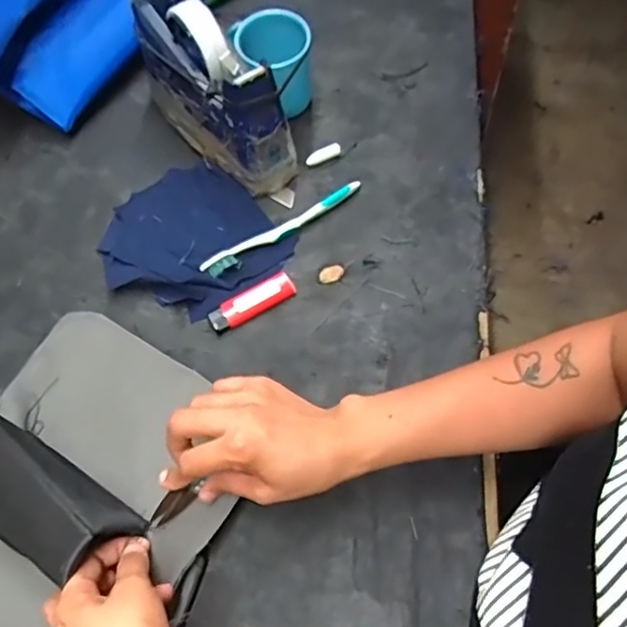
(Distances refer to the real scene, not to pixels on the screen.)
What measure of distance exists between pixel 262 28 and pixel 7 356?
0.403 metres

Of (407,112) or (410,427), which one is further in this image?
(407,112)

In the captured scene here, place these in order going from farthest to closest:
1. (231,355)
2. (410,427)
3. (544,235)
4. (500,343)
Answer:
(544,235) > (500,343) > (231,355) > (410,427)

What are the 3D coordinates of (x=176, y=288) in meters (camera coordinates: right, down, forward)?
(-0.122, -0.022, 0.546)

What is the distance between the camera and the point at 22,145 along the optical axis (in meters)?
0.665

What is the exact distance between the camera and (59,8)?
2.123 feet

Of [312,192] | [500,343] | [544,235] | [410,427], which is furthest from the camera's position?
[544,235]

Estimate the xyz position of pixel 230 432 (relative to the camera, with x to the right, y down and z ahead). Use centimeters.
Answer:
(-5.2, 7.4, 37.2)

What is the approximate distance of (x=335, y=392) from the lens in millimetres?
503

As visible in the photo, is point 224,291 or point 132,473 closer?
point 132,473

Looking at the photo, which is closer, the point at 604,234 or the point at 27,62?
the point at 27,62

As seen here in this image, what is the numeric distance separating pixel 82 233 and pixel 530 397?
1.452ft

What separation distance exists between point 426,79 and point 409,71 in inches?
0.86

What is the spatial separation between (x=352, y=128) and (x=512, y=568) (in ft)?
1.549

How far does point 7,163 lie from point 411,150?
42.6cm

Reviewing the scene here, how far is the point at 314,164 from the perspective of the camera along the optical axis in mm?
630

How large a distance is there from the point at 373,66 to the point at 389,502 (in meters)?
0.486

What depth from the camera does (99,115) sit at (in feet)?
2.253

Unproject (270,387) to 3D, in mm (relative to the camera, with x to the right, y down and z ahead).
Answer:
(-29, 50, 403)

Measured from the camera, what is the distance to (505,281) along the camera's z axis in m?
1.489

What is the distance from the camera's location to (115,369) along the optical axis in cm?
49.0

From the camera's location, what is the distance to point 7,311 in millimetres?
554

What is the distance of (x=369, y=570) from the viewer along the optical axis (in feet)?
1.390
